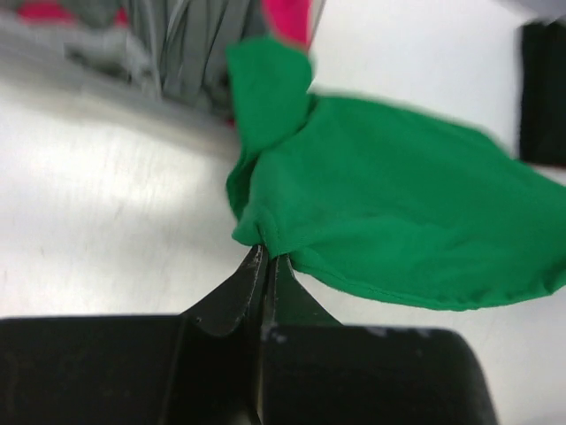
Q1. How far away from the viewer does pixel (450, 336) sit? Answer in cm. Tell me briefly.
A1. Approximately 3.3 centimetres.

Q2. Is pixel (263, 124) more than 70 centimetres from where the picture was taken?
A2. nope

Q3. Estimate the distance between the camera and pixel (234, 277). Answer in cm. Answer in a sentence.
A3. I'd say 10.6 centimetres.

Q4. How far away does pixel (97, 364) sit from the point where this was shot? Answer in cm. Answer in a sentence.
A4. That's 3.1 centimetres.

